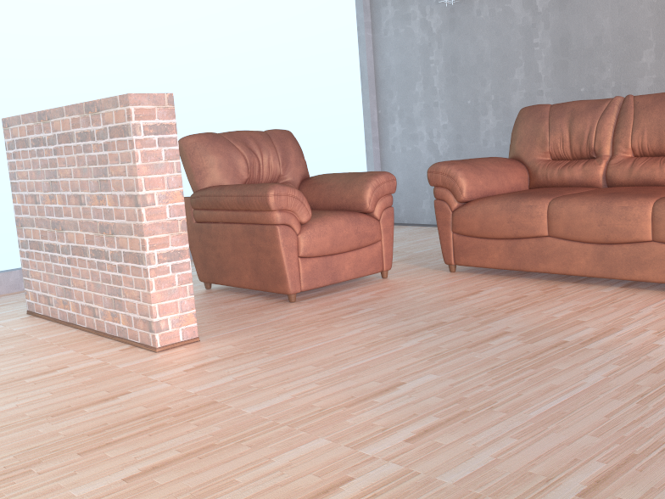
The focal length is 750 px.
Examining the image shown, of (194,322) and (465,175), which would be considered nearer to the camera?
(194,322)

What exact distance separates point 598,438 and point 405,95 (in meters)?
5.19

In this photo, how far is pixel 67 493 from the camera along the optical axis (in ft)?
6.20

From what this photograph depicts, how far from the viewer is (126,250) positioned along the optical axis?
3225 millimetres

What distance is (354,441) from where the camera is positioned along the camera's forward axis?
205 cm

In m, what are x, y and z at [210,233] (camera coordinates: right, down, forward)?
(-0.68, -0.09, 4.26)

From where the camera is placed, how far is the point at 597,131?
4.33 m

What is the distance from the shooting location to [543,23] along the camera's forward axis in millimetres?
5625

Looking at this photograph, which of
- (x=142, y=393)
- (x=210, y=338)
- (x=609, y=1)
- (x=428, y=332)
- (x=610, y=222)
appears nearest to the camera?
(x=142, y=393)

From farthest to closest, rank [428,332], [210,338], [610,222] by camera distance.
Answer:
[610,222] → [210,338] → [428,332]

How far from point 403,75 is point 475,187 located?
2742mm

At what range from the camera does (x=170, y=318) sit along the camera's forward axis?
319 cm

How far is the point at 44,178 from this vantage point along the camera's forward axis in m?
3.76

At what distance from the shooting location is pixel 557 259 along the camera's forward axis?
385 centimetres

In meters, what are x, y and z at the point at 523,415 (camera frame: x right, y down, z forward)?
(0.55, 0.47, 2.13)

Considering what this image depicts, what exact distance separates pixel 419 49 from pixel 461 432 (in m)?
5.06

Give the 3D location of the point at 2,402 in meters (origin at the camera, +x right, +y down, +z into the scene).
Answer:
(-1.14, 0.53, 2.66)

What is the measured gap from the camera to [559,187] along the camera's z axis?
14.6 ft

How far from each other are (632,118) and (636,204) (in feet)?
3.01

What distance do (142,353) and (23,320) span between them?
1.21 meters

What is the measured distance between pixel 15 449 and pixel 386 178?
262 cm

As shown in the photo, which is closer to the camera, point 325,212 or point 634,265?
point 634,265

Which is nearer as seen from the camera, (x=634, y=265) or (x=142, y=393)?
(x=142, y=393)
